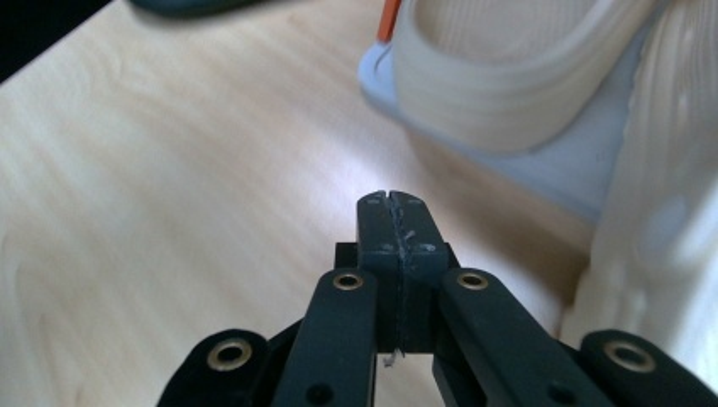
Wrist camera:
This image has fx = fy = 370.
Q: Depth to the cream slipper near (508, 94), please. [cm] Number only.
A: 13
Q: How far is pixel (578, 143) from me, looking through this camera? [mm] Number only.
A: 161
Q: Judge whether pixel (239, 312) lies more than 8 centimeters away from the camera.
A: Yes.
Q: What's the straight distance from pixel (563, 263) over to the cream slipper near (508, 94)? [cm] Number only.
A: 7
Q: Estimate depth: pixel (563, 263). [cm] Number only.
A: 15
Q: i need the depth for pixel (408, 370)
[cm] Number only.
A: 14
